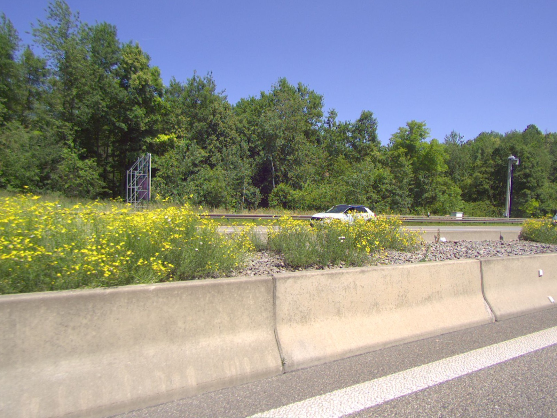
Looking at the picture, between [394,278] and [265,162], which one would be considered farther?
[265,162]

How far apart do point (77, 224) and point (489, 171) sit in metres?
65.3

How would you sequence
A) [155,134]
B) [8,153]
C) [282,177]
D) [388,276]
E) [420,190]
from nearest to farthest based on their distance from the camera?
1. [388,276]
2. [8,153]
3. [155,134]
4. [282,177]
5. [420,190]

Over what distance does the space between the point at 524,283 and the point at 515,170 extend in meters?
56.8

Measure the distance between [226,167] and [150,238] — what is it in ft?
105

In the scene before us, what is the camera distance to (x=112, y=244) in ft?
9.87

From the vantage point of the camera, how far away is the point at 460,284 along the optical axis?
487 cm

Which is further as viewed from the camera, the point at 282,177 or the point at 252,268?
the point at 282,177

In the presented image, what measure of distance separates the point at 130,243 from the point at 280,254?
6.66ft

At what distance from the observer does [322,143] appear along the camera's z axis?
49525mm

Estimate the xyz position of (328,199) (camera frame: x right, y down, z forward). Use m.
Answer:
(4.95, -0.89, 34.24)

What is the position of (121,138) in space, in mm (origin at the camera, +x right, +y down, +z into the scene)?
(-16428, -7108, 35152)

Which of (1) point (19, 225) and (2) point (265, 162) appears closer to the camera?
(1) point (19, 225)

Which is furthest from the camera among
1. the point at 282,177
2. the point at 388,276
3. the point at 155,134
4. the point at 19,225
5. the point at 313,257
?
the point at 282,177

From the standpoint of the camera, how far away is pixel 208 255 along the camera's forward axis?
147 inches

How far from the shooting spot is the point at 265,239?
5.22m

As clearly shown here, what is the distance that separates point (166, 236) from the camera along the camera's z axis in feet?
11.1

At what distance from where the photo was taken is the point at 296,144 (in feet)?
134

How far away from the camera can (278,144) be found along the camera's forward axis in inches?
1602

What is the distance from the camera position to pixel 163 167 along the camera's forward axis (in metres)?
32.5

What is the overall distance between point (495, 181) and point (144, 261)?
65694mm

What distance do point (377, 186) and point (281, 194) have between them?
14.8 m

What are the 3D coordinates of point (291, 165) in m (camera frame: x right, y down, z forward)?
(1.59, -5.16, 42.94)
